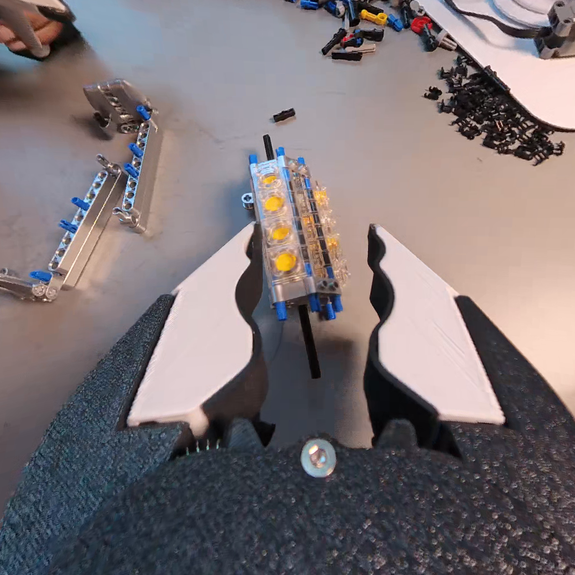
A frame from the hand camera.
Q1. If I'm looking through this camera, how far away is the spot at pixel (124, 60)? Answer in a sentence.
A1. The spot at pixel (124, 60) sits 26.6 centimeters from the camera.

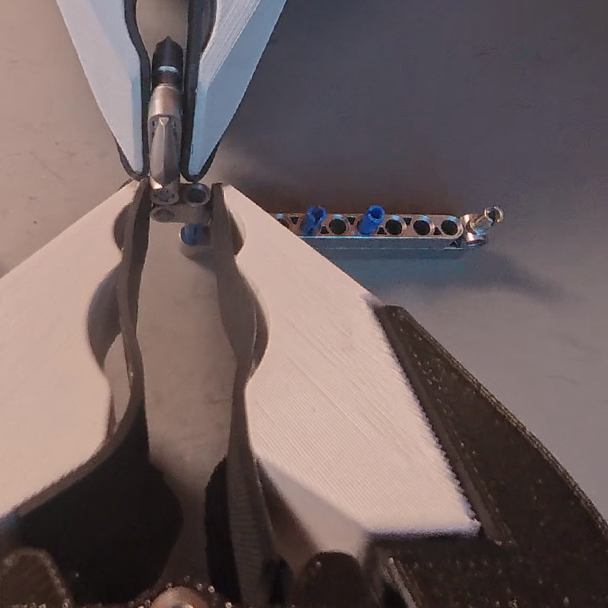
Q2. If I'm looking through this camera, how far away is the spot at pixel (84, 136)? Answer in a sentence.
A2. The spot at pixel (84, 136) sits 17.2 centimeters from the camera.

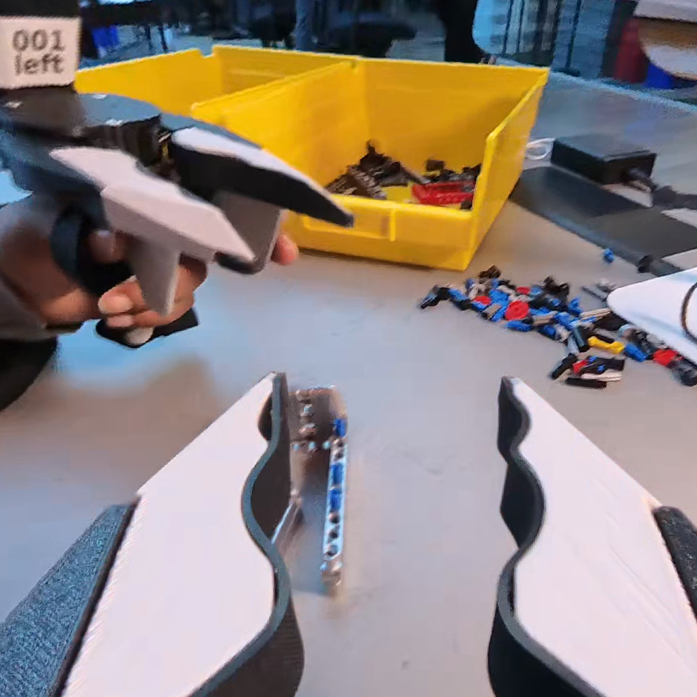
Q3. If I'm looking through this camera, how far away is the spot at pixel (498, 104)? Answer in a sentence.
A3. The spot at pixel (498, 104) sits 63.7 centimeters from the camera.

